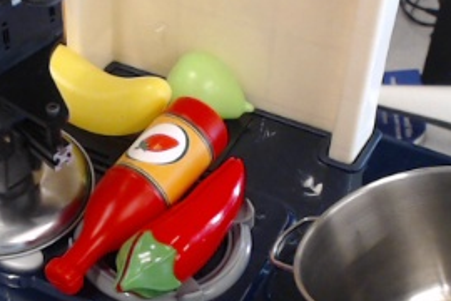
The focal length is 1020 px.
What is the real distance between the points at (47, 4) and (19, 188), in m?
0.09
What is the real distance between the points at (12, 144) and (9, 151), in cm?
0.3
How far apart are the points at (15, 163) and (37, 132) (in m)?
0.02
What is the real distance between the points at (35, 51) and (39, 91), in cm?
2.3
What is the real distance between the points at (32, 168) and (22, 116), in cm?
4.5
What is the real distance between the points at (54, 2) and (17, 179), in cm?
8.3
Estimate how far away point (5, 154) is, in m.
0.42
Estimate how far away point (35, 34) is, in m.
0.41
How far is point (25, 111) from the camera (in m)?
0.40
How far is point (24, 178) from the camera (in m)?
0.45
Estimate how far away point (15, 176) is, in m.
0.45
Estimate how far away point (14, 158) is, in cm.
42.4
